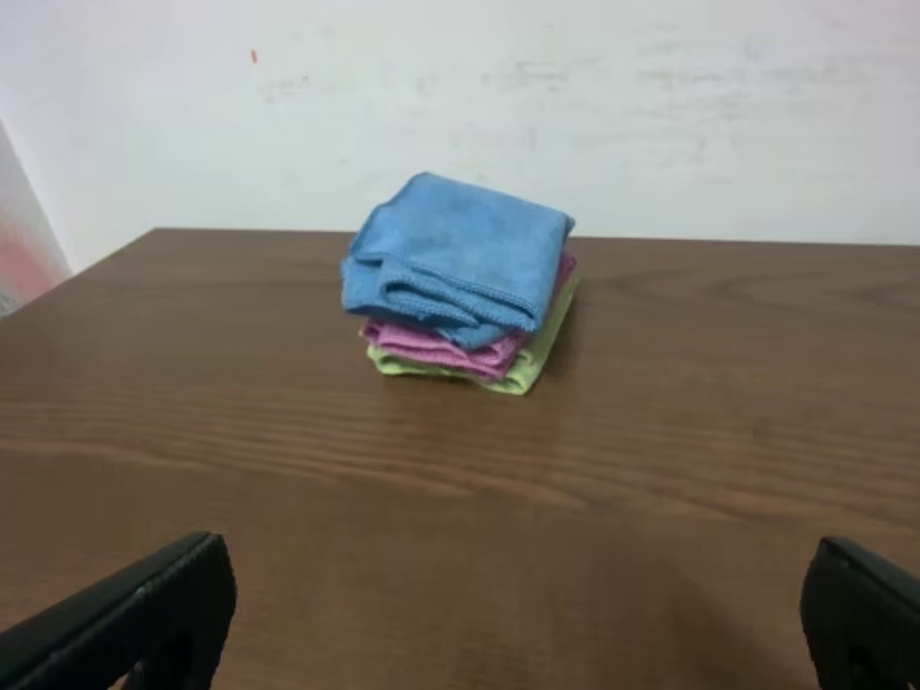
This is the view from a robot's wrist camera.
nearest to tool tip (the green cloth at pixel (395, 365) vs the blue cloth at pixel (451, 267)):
blue cloth
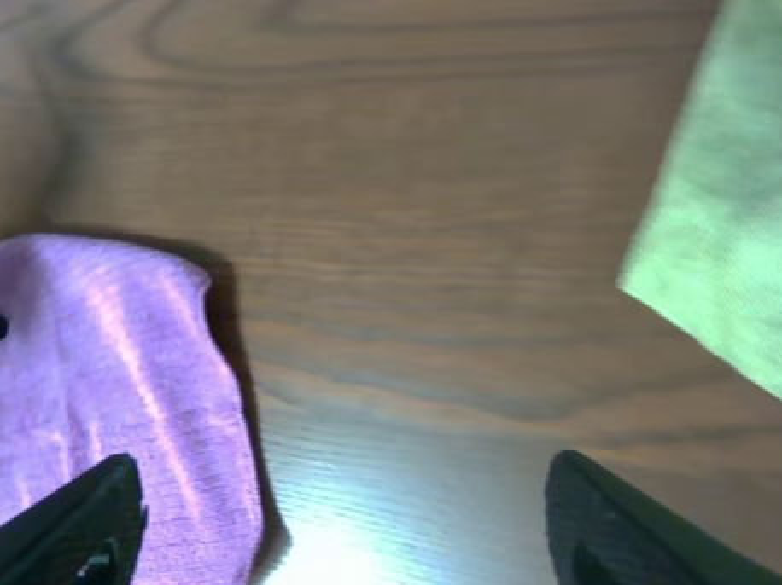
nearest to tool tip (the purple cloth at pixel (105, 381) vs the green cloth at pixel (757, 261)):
green cloth
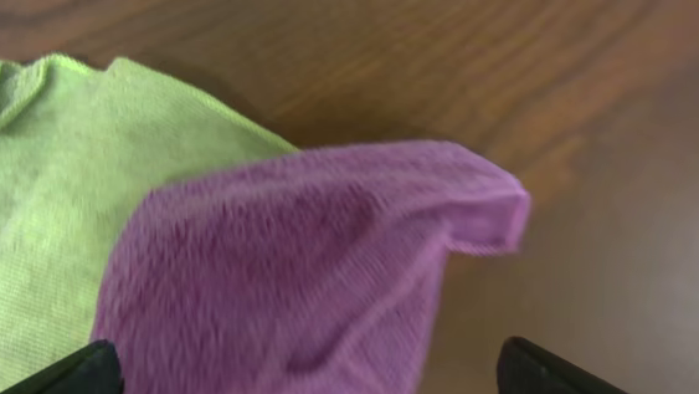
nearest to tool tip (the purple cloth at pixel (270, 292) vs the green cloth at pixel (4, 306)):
purple cloth
